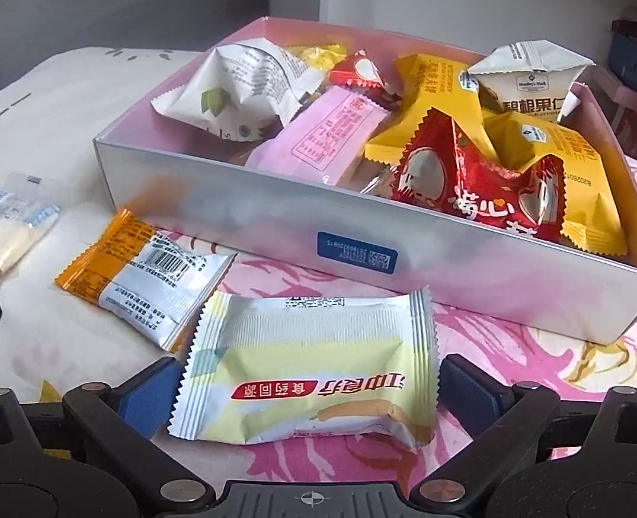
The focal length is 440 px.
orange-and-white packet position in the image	(141,272)
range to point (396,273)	17.2 cm
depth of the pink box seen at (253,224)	18.0 cm
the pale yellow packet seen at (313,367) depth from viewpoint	14.1 cm
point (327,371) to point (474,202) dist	7.7 cm
